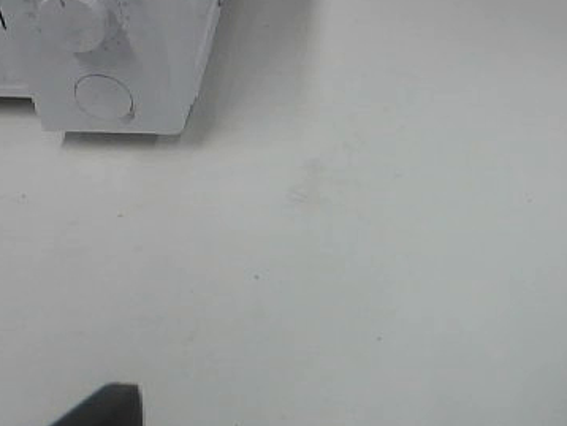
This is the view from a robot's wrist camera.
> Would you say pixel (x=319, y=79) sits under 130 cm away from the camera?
Yep
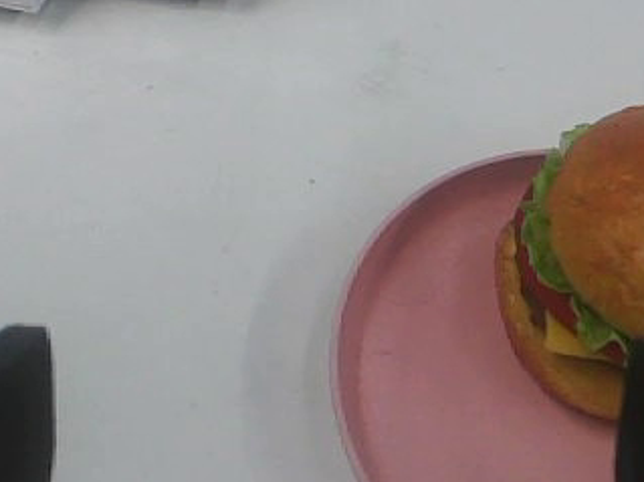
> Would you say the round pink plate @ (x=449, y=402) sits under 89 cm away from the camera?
Yep
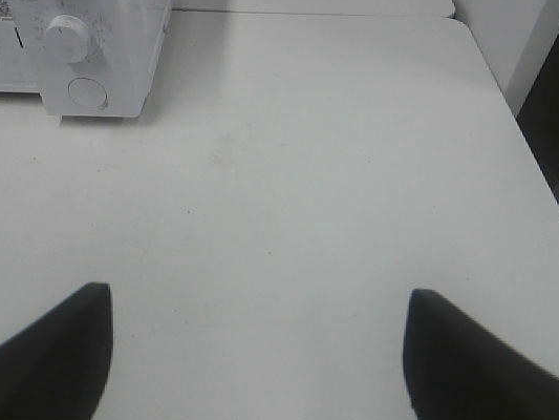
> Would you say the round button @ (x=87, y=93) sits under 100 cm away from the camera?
Yep
